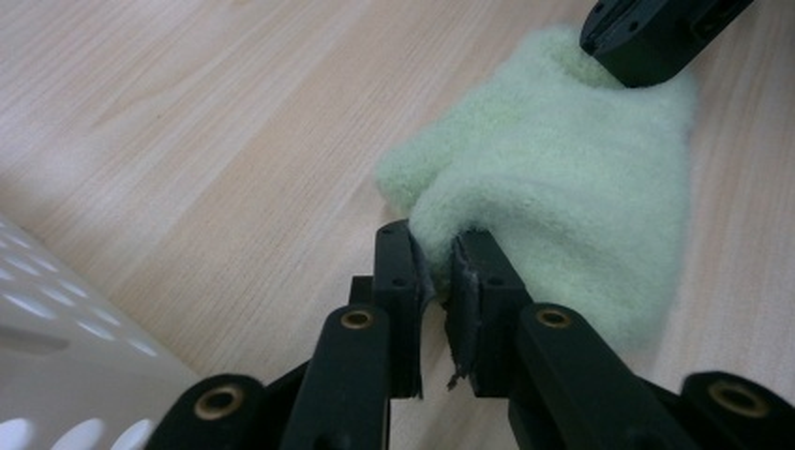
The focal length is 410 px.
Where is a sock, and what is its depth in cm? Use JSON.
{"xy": [552, 188], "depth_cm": 8.3}
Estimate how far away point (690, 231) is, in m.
0.12
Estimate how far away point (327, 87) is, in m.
0.17
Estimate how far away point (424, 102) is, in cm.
15.4
